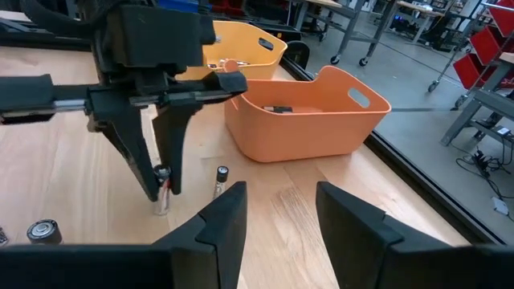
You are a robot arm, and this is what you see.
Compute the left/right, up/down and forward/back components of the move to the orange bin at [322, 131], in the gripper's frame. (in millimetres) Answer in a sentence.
Shift 60 millimeters to the right, 31 millimeters down and 183 millimeters forward.
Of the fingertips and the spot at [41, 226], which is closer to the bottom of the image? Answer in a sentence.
The spot at [41, 226] is nearer the bottom of the image than the fingertips.
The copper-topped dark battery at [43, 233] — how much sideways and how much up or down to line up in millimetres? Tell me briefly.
Roughly 136 millimeters to the left and 45 millimeters down.
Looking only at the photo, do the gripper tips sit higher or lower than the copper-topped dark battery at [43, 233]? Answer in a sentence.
In the photo, the gripper tips appear higher than the copper-topped dark battery at [43, 233].
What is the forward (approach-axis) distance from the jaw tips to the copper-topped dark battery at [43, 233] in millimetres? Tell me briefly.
Looks like 28 millimeters.
